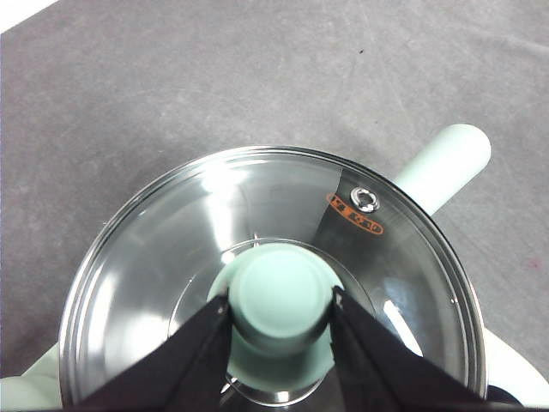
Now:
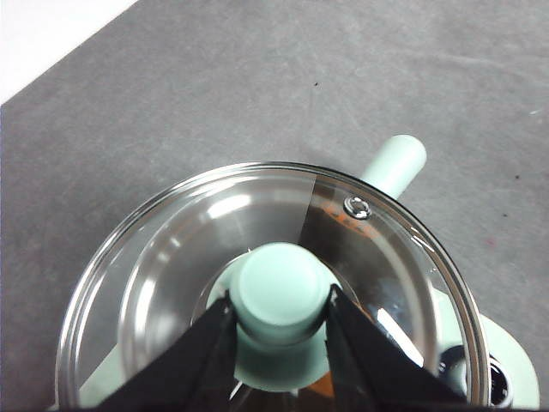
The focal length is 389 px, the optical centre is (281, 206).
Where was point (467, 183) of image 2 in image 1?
[518, 191]
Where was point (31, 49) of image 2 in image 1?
out of view
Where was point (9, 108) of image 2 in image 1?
[19, 33]
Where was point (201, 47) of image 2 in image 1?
out of view
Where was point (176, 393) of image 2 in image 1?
on the gripper
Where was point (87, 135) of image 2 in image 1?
[97, 74]
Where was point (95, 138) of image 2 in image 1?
[105, 79]
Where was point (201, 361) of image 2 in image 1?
on the gripper
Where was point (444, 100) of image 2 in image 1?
[507, 91]
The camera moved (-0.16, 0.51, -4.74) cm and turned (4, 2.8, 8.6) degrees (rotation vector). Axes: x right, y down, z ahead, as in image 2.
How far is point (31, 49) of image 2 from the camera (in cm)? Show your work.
In image 1: out of view, so can't triangulate
Estimated depth ≈ 44.3 cm
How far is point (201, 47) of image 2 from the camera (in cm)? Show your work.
In image 1: out of view, so can't triangulate
Estimated depth ≈ 49.4 cm
